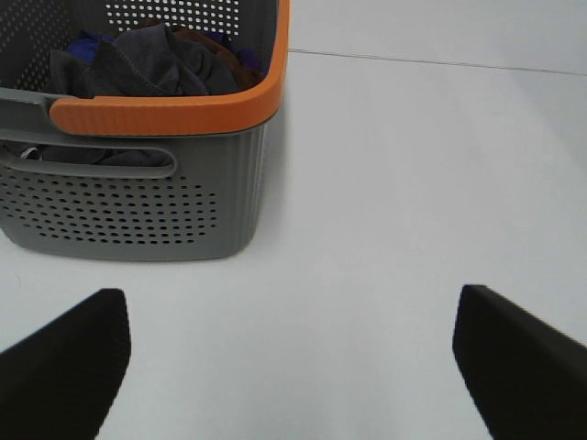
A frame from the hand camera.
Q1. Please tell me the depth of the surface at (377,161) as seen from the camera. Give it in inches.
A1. 22.0

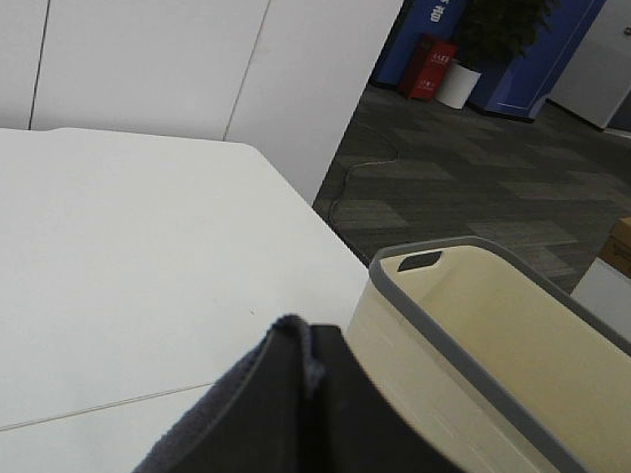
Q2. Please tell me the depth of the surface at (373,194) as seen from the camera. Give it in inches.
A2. 120.7

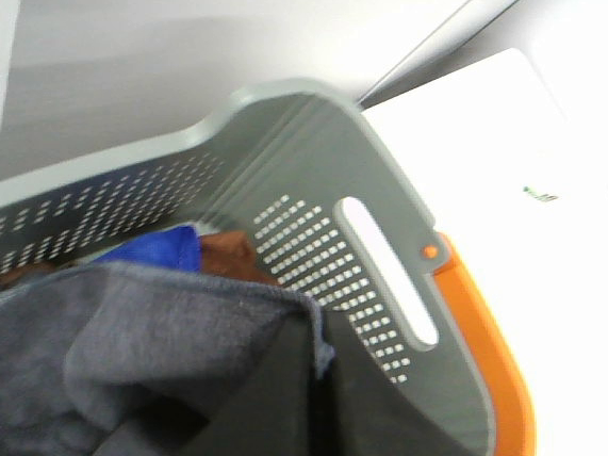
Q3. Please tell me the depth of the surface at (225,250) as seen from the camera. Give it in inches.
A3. 15.8

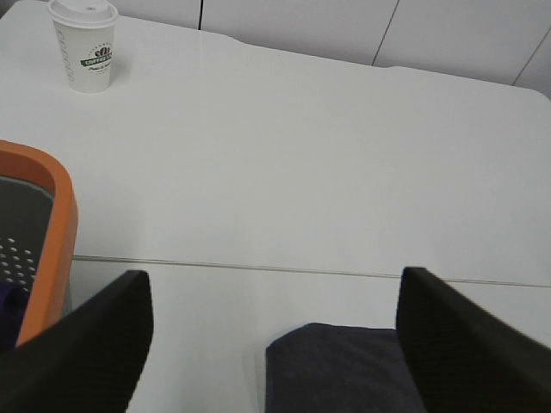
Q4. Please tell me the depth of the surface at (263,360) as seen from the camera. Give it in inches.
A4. 16.1

